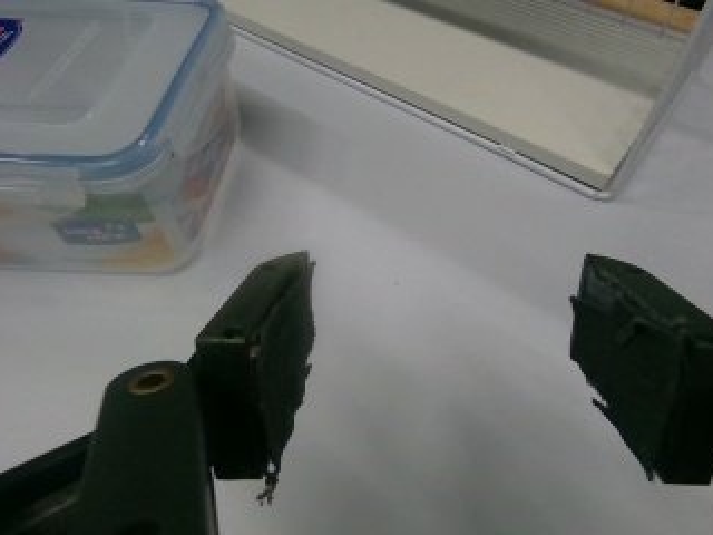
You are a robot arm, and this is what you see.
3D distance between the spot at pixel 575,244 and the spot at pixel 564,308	3.9 centimetres.
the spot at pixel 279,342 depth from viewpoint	8.0 centimetres.
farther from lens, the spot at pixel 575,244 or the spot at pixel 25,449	The spot at pixel 575,244.
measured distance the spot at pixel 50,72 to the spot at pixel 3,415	13.0 centimetres.
